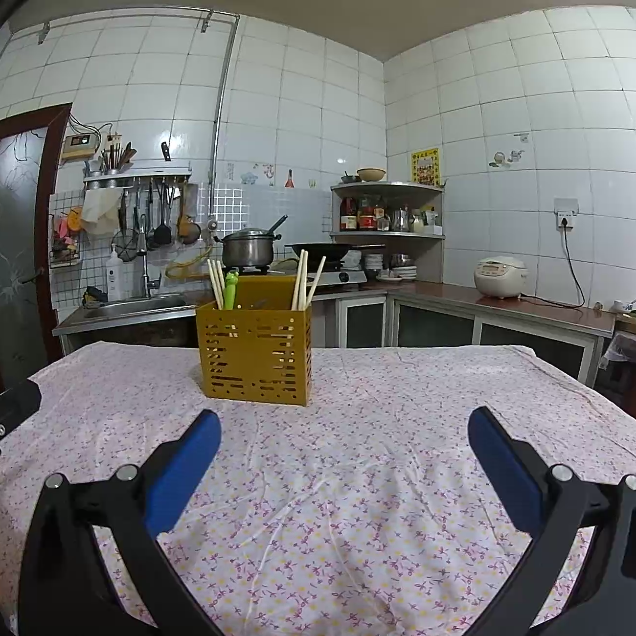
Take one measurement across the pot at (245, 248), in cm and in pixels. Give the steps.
Physical size ≈ 18.4 cm
Edges: (250, 227), (261, 267)
Size in pixels = sqrt((261 - 250)^2 + (267 - 227)^2) = 41 px
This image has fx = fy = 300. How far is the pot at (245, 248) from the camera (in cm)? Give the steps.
Depth = focal length * physical size / size in pixels = 300 * 18.4 / 41 = 134.6 cm
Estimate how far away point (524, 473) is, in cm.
6.4
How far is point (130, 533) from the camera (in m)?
0.04
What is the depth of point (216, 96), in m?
1.30
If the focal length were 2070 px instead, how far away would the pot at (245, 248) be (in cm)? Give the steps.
Depth = focal length * physical size / size in pixels = 2070 * 18.4 / 41 = 929.0 cm
